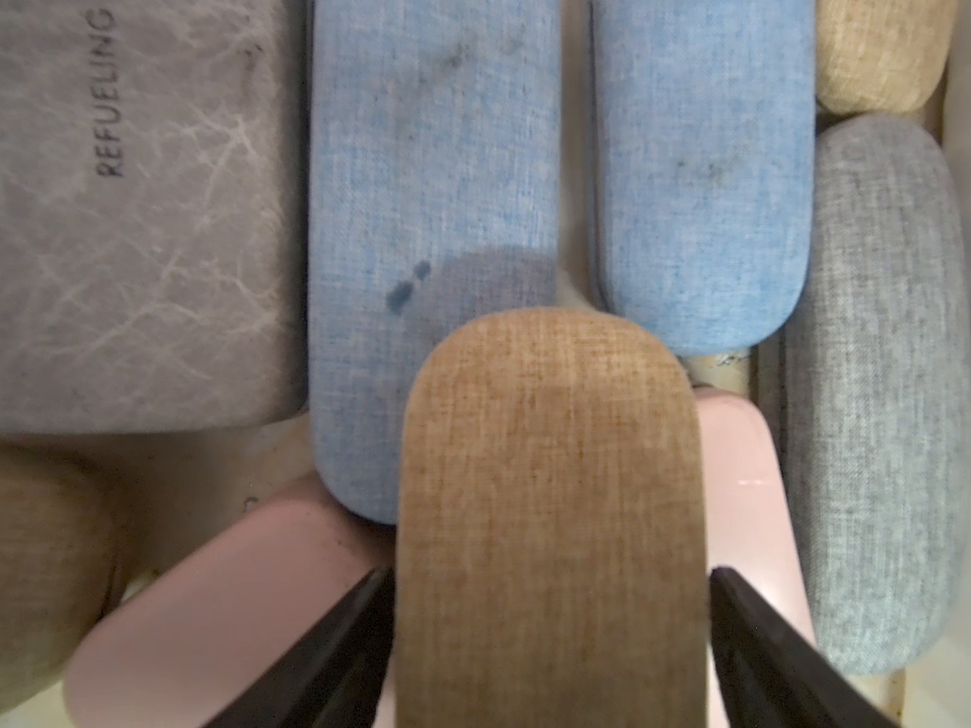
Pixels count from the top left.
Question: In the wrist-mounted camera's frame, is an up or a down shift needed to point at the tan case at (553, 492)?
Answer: up

